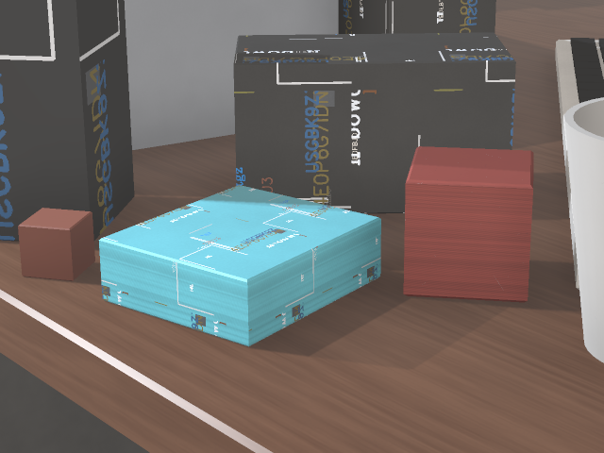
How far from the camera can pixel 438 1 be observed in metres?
0.75

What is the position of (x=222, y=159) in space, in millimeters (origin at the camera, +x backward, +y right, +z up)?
(-722, -43, 35)

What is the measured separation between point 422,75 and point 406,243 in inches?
4.40

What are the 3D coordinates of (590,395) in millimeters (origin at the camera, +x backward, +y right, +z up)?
(-457, 97, -57)

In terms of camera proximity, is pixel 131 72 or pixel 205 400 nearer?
pixel 205 400

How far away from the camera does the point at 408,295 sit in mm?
541

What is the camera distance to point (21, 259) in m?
0.56

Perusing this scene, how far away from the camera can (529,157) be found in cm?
55.2

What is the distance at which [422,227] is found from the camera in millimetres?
529

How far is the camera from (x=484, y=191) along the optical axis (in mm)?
520

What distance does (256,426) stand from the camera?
0.44m

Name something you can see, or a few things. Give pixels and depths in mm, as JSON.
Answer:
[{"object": "block", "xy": [468, 224], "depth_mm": 526}]

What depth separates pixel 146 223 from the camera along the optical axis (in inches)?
21.52

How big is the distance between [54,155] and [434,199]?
172 millimetres

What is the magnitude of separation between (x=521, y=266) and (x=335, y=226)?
0.246 feet

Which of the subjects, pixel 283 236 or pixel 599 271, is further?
pixel 283 236

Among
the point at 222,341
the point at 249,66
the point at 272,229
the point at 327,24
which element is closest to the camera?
the point at 222,341

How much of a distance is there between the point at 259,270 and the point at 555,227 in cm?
17.8
